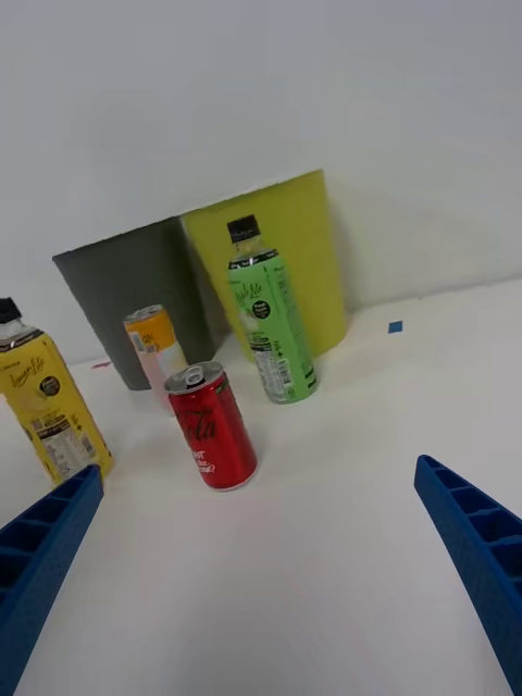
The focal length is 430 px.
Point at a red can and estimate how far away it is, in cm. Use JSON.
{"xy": [214, 425], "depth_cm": 34.8}
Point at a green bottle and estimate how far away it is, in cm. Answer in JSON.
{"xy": [270, 317], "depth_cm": 44.5}
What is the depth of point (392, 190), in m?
0.617
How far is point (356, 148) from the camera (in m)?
0.601
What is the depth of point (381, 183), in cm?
61.5
